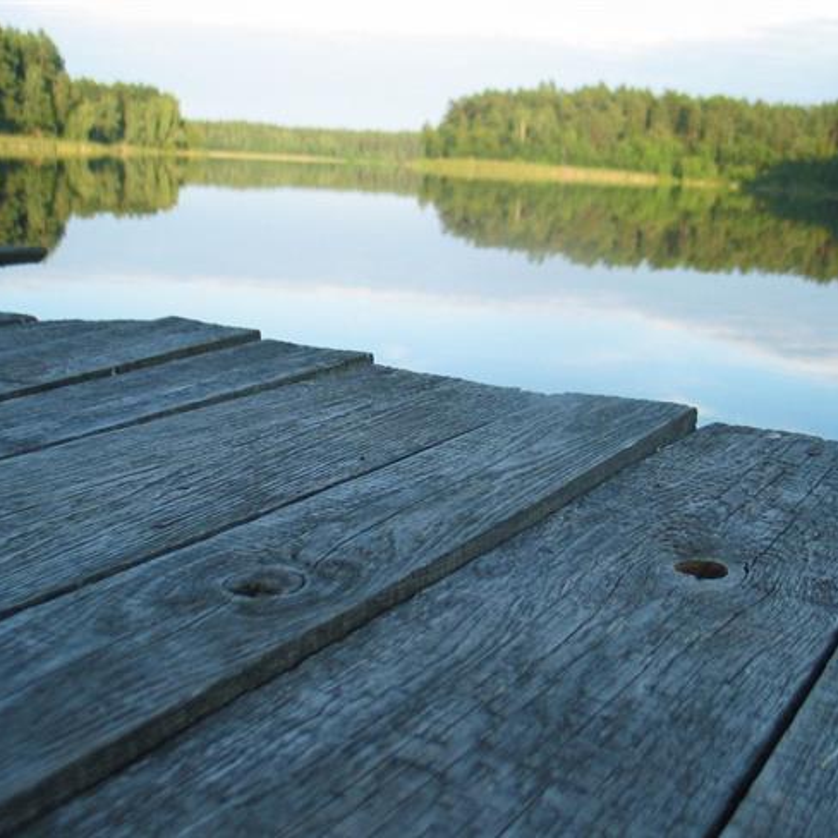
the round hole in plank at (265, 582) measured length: 3 centimeters
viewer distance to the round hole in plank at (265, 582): 68 centimeters
